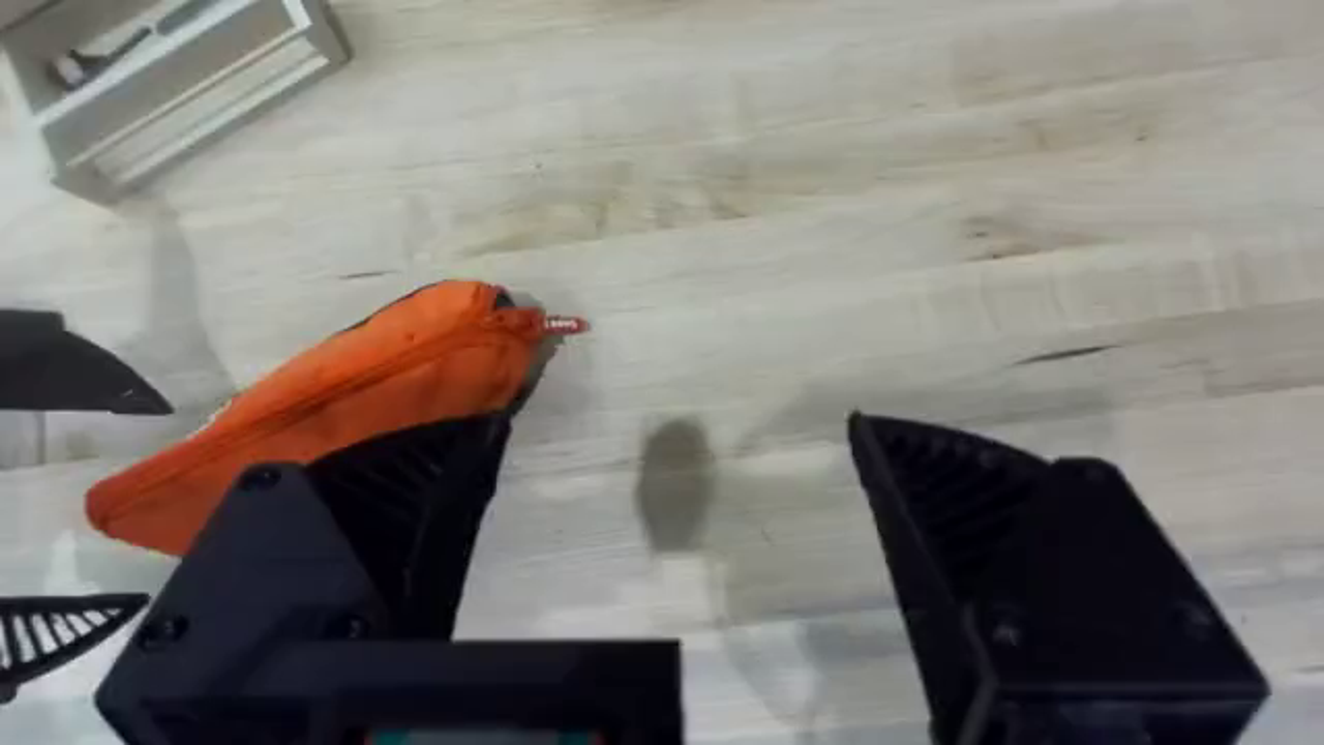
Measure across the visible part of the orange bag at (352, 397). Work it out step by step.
True span ≈ 23.6 cm
Opposite edges: (89, 517), (540, 313)
Apparent span = √((540 - 89)² + (517 - 313)²) = 495 px
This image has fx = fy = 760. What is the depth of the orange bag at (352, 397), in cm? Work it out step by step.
Depth = focal length · true span / apparent span = 760 · 23.6 / 495 = 36.2 cm
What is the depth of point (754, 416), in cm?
42.3
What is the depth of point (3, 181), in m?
0.50
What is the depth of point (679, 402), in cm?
42.9
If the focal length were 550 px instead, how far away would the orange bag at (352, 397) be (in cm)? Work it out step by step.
Depth = focal length · true span / apparent span = 550 · 23.6 / 495 = 26.2 cm
